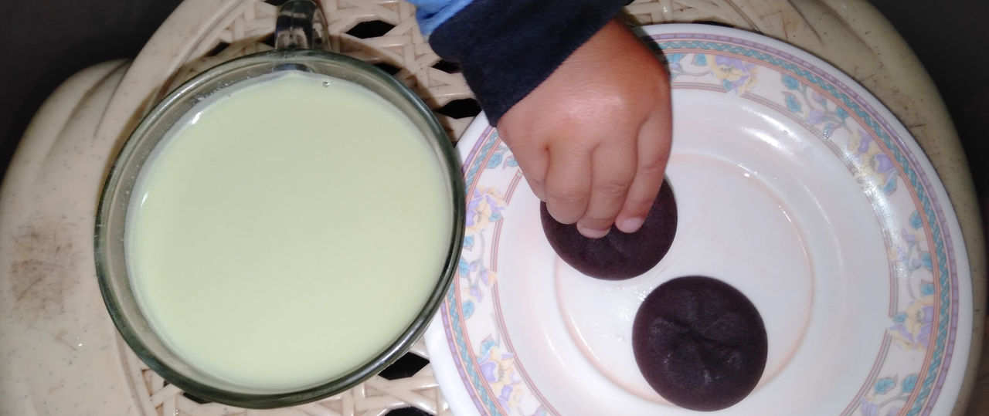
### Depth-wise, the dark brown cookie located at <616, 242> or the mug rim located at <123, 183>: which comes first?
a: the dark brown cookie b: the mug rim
b

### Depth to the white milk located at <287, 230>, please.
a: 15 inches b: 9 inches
b

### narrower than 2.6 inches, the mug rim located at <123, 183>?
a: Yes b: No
b

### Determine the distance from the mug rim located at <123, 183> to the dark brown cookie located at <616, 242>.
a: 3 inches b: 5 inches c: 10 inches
b

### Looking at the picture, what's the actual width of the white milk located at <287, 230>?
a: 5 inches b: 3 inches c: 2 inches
b

